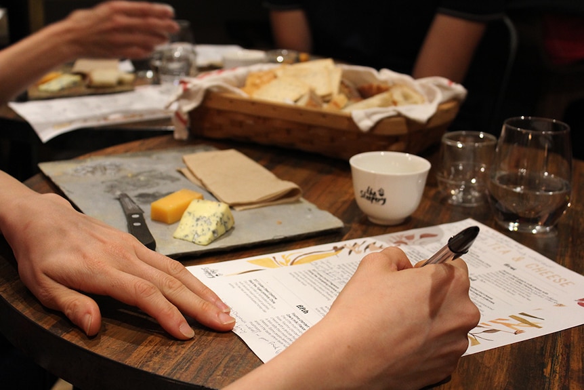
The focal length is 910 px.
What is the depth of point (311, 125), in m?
0.996
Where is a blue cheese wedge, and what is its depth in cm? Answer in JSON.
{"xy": [204, 222], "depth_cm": 78.0}
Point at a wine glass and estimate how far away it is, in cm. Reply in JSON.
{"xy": [532, 173], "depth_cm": 84.8}
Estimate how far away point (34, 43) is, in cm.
113.8
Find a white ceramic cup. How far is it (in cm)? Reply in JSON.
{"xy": [388, 184], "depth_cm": 82.8}
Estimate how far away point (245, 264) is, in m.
0.754
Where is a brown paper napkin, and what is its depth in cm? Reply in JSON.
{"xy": [238, 179], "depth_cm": 90.3}
